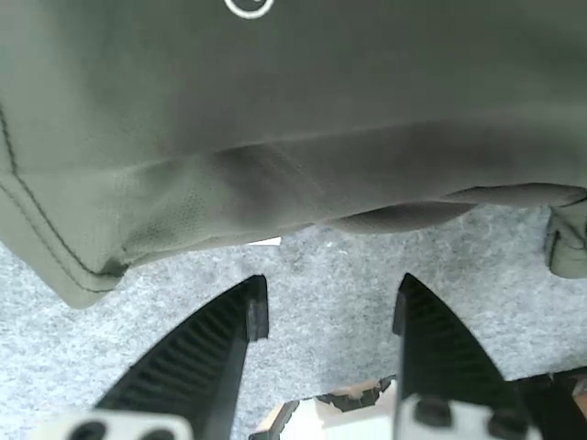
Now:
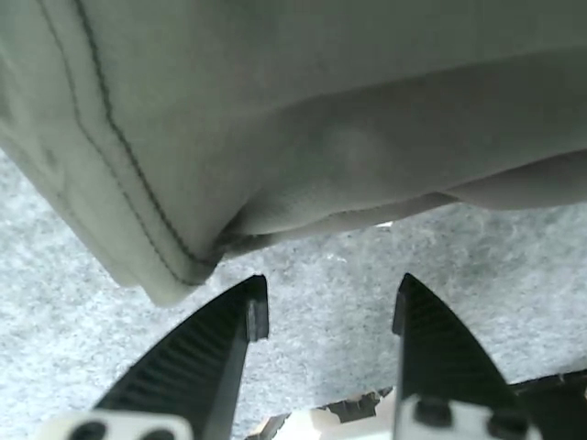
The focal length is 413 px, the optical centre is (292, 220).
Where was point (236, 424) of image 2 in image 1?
[249, 413]
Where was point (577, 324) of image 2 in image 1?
[559, 320]
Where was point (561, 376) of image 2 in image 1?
[551, 375]
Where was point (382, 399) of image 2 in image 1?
[382, 393]
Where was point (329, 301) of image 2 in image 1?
[333, 290]
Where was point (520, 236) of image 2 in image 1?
[496, 233]
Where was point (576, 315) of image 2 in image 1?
[557, 312]
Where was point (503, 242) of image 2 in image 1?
[481, 239]
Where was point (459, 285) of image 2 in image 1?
[446, 279]
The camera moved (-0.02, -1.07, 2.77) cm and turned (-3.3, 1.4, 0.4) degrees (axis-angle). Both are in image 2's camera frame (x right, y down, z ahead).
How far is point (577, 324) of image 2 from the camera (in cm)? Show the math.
Match in image 1: (559, 320)
Lens distortion: small
With the camera's turn undone = (559, 320) rotated by (3.3, -1.4, -0.4) degrees = (542, 292)
Disparity in x = 542 - 577 = -35 px
Pixels from centre = 542 - 292 = 250 px
Depth = (focal length * move right - pixels from centre * move ahead) / disparity = (413 * (-0.02) - 250 * 2.77) / (-35) = (-8.26 - 692.5) / (-35) = -700.76 / (-35) = 20.0 cm
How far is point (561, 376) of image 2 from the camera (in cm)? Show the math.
Match in image 1: (551, 375)
Lens distortion: small
With the camera's turn undone = (551, 375) rotated by (3.3, -1.4, -0.4) degrees = (533, 345)
Disparity in y = 345 - 376 = -31 px
Pixels from centre = 345 - 220 = 125 px
Depth = (focal length * move down - pixels from centre * move ahead) / disparity = (413 * (-1.07) - 125 * 2.77) / (-31) = (-441.91 - 346.25) / (-31) = -788.16 / (-31) = 25.4 cm
